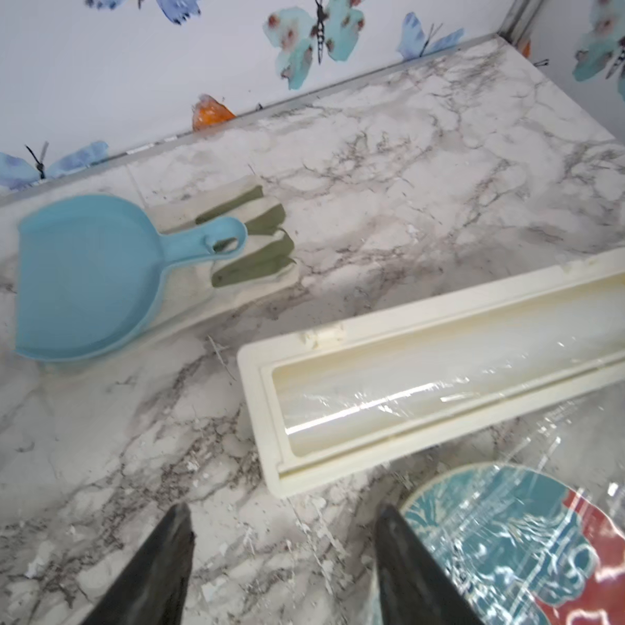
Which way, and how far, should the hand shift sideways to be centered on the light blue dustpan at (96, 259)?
0.168 meters to the left, approximately.

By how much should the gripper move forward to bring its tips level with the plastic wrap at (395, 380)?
Roughly 0.133 meters.

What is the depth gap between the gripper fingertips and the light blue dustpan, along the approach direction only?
0.253 meters along the approach axis.

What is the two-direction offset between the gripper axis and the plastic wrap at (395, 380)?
Move the gripper 0.081 meters to the right and 0.056 meters down.

